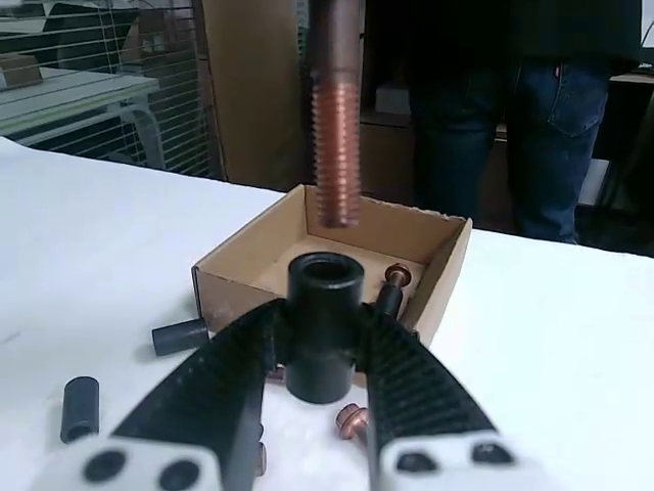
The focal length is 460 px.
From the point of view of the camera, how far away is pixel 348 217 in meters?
0.103

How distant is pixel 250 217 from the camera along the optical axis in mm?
475

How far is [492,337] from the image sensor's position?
12.90 inches

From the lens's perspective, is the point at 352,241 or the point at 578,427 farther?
the point at 352,241

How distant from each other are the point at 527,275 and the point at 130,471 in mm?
376

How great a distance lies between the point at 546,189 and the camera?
0.870 metres

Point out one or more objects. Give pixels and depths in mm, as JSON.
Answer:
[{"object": "tabletop", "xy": [93, 226], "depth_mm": 450}, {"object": "sleeve", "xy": [325, 308], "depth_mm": 120}]

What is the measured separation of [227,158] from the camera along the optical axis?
1117mm

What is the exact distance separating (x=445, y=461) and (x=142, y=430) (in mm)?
52

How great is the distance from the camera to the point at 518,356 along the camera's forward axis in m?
0.312

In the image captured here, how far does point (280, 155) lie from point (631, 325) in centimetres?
111.4

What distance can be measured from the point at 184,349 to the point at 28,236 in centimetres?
23.8

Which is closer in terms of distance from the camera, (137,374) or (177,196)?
(137,374)

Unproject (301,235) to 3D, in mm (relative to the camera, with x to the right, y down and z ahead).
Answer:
(-33, -9, 427)

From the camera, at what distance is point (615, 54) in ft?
2.254

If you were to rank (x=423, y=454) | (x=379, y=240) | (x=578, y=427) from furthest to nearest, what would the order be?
(x=379, y=240) > (x=578, y=427) > (x=423, y=454)

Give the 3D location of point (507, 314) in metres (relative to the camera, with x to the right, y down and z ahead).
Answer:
(0.129, 0.052, 0.350)

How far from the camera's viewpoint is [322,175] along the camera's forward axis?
10.1 centimetres
